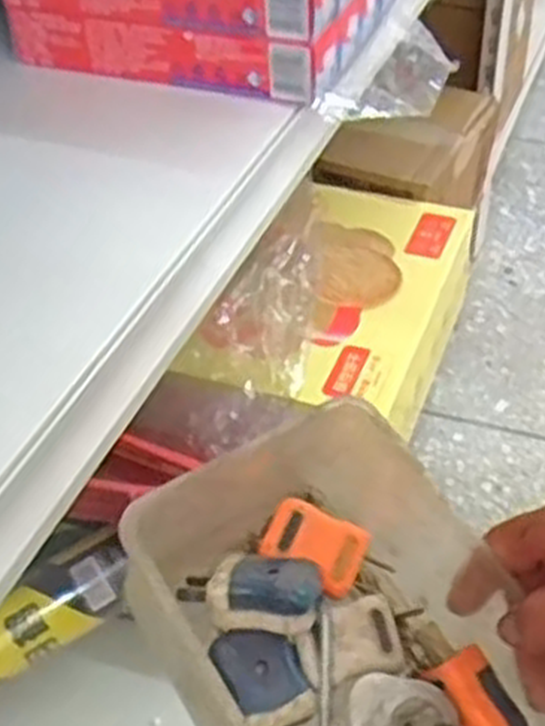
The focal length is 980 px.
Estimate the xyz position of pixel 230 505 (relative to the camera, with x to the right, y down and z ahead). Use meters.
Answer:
(-0.019, 0.065, 0.446)

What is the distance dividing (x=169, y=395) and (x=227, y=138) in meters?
0.357

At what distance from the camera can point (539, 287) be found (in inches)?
57.50

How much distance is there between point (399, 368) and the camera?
36.96 inches

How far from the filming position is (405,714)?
0.387 m

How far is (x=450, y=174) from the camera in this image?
119.7cm

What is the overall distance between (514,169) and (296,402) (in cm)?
101.6

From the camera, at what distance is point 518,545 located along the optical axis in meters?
0.377

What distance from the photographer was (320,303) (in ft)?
3.262

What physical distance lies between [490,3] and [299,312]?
1.997ft

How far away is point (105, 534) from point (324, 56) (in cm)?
41.3

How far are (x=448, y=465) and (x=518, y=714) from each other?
795 millimetres

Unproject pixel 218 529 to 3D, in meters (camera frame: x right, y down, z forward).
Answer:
(-0.024, 0.076, 0.447)

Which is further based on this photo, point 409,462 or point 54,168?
point 54,168

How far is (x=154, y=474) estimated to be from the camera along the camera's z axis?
0.830 metres

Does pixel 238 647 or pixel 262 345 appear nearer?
pixel 238 647

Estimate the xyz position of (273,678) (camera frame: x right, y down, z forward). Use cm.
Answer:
(0.1, 13.0, 40.1)

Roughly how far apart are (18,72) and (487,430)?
0.773 metres

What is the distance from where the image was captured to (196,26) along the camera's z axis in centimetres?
59.9

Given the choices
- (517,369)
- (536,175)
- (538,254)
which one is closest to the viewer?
(517,369)

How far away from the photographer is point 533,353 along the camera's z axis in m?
1.344

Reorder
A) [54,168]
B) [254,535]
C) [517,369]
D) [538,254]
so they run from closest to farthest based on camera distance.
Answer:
[254,535], [54,168], [517,369], [538,254]

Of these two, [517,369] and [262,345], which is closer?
[262,345]
